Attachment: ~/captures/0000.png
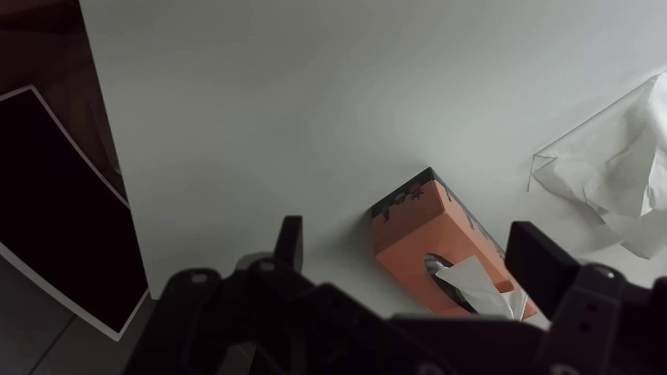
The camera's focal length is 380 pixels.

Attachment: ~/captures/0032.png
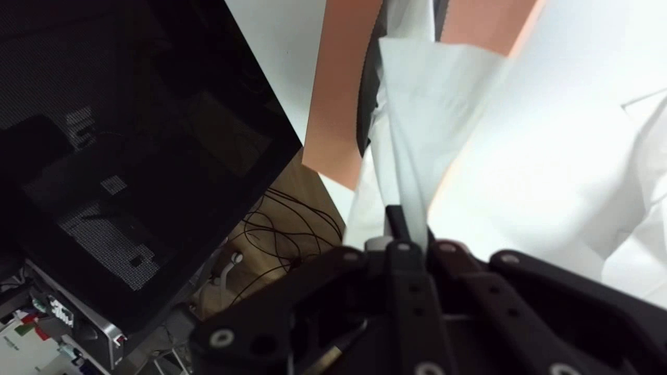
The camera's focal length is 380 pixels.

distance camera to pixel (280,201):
1734 millimeters
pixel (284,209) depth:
1749 millimeters
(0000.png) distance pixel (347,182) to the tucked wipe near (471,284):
238 millimeters
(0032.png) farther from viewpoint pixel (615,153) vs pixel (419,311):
pixel (615,153)
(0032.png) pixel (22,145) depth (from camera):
486 millimeters
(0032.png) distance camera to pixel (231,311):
94 millimeters
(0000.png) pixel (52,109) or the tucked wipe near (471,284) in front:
the tucked wipe near (471,284)
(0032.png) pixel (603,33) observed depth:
275 millimeters
